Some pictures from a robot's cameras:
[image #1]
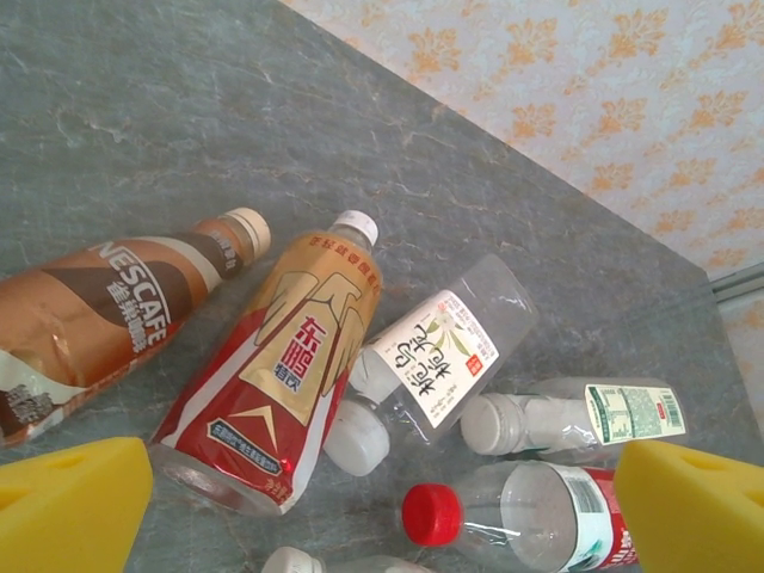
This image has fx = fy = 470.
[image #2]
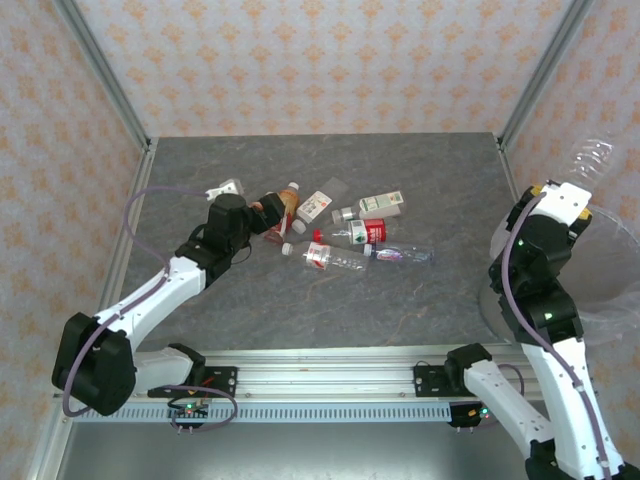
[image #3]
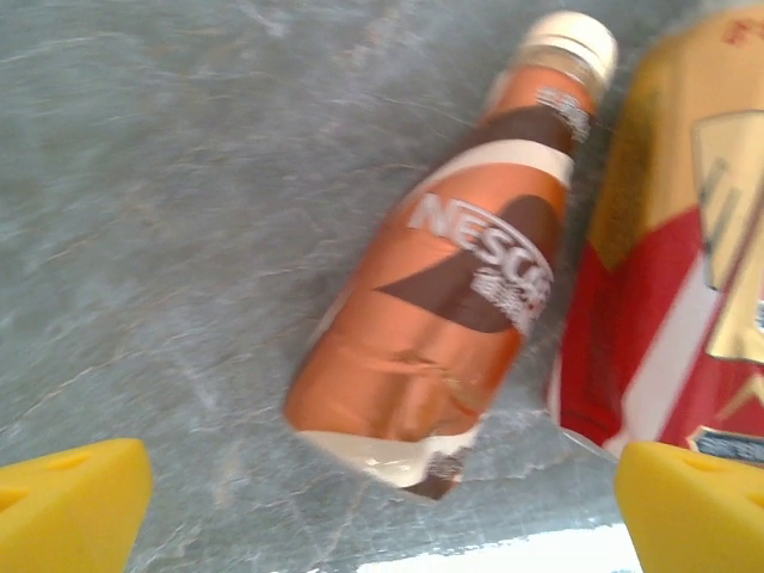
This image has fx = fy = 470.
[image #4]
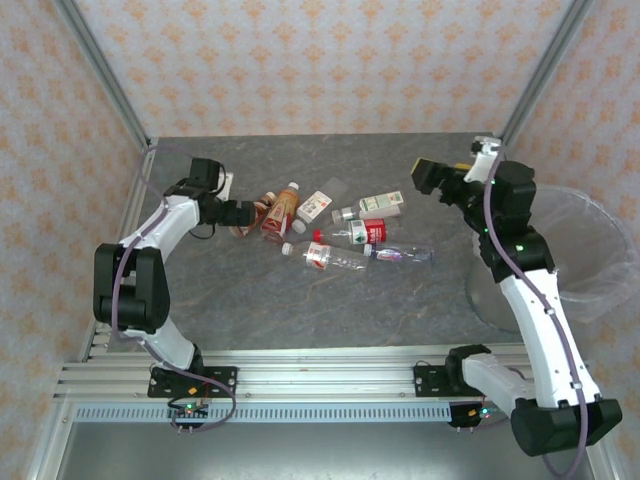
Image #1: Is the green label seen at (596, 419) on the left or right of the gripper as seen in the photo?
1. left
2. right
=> 2
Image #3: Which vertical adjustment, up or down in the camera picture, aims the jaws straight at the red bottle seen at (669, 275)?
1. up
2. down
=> 1
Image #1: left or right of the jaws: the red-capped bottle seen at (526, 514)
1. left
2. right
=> 2
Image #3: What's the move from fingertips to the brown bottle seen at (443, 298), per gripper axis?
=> 0.015 metres right; 0.017 metres up; 0.038 metres forward.
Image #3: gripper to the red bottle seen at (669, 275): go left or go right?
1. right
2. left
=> 1
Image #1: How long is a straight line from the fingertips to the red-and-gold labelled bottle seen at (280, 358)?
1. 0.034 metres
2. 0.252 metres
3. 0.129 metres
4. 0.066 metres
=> 3
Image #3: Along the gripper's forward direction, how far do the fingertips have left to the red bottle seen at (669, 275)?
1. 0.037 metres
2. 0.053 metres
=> 2
